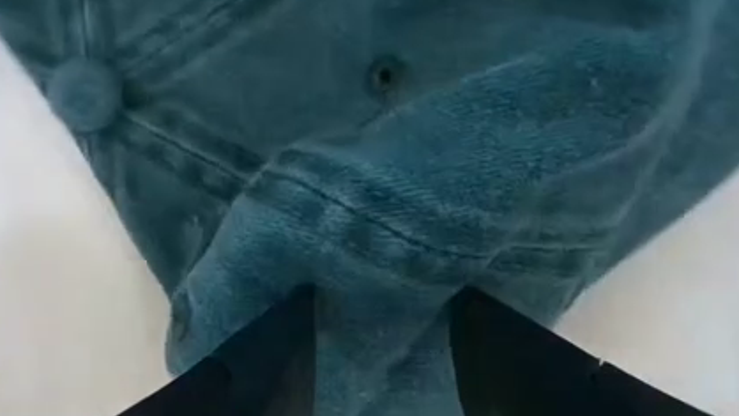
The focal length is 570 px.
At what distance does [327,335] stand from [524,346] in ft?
0.136

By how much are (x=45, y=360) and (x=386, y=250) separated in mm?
103

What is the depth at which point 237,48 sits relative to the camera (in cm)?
13.2

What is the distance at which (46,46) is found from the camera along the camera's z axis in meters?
0.133

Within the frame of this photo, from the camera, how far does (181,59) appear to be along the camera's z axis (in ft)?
0.432

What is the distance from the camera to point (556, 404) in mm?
64

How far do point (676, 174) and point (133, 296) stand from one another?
13.5 centimetres

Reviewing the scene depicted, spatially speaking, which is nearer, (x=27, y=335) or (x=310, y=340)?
(x=310, y=340)

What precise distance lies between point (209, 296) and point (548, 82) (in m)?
0.075

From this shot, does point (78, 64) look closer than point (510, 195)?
No

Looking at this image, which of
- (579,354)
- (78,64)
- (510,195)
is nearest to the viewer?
(579,354)

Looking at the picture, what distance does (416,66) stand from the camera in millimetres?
132

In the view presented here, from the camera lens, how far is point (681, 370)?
150mm

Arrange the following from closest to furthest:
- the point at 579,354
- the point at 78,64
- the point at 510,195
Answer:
the point at 579,354 < the point at 510,195 < the point at 78,64

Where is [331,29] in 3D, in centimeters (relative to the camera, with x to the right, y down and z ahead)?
(-0.9, -4.1, 13.3)

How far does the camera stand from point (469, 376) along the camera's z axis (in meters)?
0.092

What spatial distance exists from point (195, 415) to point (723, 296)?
13.9cm

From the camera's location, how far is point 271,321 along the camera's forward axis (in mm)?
89

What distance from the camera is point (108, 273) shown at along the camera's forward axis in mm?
143

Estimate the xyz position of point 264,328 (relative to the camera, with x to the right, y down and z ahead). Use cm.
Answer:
(-1.6, 1.8, 8.6)

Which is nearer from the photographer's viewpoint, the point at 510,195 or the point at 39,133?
the point at 510,195

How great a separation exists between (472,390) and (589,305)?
0.068 metres

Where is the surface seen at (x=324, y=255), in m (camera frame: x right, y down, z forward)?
(-0.008, 0.009, 0.102)
